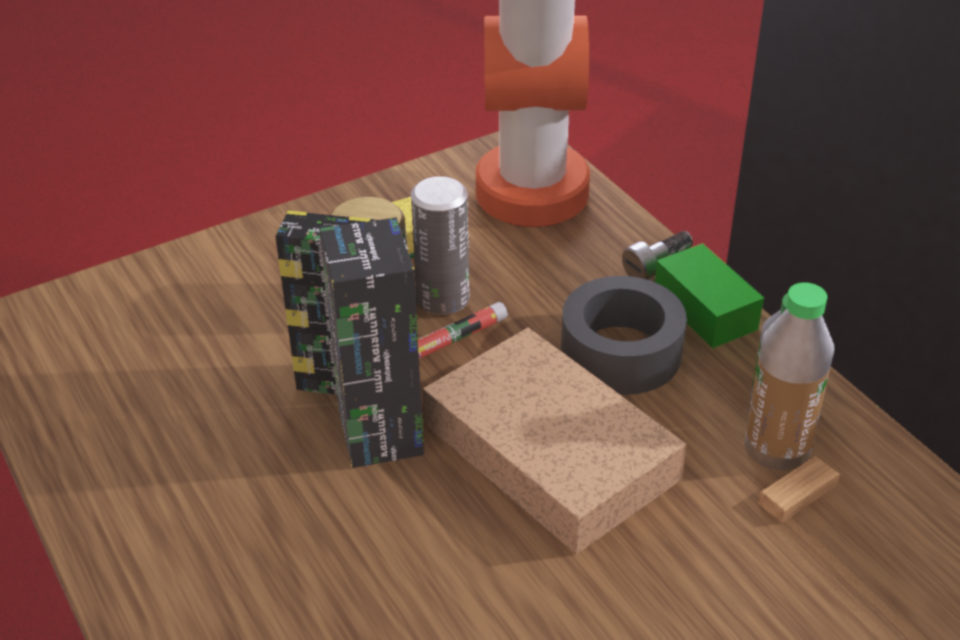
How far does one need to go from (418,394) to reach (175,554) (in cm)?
23.7

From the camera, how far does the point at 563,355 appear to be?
1.189 metres

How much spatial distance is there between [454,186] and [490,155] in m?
0.227

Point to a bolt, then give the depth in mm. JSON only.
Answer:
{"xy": [647, 256], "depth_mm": 1315}

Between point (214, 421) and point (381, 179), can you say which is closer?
point (214, 421)

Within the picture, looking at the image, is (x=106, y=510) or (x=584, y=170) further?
(x=584, y=170)

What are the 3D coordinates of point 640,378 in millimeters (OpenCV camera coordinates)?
(146, 53, 1202)

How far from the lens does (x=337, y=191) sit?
1464 mm

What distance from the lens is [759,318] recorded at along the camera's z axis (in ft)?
4.168

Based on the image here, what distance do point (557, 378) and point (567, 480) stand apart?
4.77 inches

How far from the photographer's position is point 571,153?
4.770 feet

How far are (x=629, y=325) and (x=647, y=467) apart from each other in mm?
230

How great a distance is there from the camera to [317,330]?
1.168 meters

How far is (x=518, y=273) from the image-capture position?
1351mm

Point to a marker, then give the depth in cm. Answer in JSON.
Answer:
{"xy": [461, 329], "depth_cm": 126.3}

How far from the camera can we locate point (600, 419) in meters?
1.127

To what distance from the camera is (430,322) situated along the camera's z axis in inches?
50.93

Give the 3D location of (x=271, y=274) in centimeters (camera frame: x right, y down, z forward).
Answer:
(-21.4, -4.7, 135.3)

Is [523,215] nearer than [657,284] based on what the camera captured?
No
